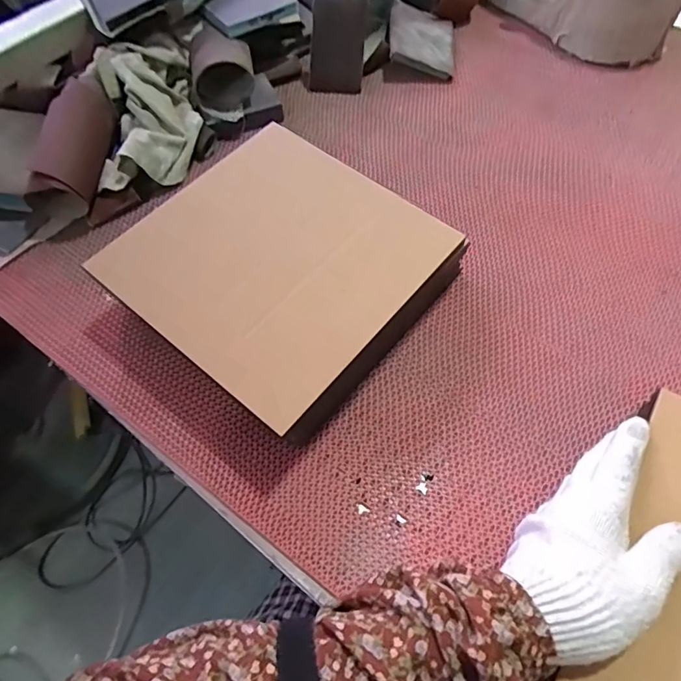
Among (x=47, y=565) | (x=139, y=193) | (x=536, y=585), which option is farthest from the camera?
(x=47, y=565)

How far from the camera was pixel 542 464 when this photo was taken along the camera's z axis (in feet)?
1.415

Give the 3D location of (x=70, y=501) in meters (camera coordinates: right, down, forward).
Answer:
(-0.599, 0.357, 1.123)

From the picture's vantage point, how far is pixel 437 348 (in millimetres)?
487

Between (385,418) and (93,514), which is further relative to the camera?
(93,514)

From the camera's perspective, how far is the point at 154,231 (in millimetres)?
454

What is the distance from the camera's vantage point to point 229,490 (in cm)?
42.6

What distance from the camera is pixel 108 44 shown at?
1.796ft

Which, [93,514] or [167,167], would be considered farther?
[93,514]

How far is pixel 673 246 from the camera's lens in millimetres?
533

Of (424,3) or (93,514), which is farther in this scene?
(93,514)

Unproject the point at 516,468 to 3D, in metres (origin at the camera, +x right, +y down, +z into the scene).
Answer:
(0.150, 0.109, 0.430)

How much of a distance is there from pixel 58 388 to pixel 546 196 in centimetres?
111.9

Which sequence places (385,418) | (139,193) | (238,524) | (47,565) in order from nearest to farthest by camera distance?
(238,524), (385,418), (139,193), (47,565)

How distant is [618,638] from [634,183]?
1.609 feet

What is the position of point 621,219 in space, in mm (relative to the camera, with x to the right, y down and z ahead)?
(307, -132, 553)

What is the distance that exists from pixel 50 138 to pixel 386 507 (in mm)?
479

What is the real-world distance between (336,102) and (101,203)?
0.313 m

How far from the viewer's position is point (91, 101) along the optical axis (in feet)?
1.762

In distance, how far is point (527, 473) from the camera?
1.403 ft

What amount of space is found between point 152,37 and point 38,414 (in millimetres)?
907

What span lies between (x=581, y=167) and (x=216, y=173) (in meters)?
0.417

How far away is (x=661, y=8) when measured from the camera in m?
0.615
